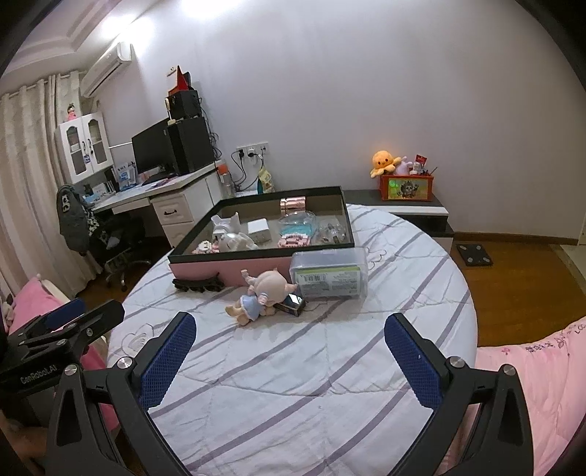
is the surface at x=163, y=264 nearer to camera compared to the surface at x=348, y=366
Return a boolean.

False

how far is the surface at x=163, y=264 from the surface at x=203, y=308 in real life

~19.1 centimetres

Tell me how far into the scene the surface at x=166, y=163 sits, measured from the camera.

150.9 centimetres from the camera.

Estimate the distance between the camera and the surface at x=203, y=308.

Its depth is about 29.2 centimetres.

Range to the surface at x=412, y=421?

12.5 centimetres.

